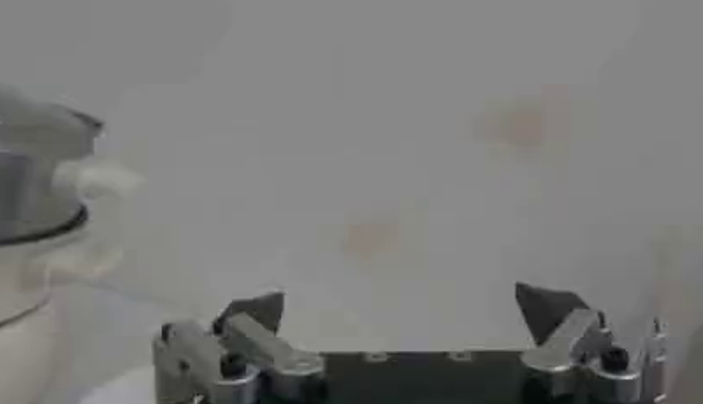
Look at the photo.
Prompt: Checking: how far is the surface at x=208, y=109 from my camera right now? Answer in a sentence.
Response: The surface at x=208, y=109 has a depth from the camera of 684 millimeters.

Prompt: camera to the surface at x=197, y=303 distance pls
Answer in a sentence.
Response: The camera sees the surface at x=197, y=303 at a depth of 717 millimeters.

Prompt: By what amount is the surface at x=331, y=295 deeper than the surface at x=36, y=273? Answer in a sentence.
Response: The depth of the surface at x=331, y=295 exceeds that of the surface at x=36, y=273 by 342 millimeters.

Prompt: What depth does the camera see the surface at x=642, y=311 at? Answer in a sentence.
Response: The z-distance from the camera to the surface at x=642, y=311 is 721 millimeters.

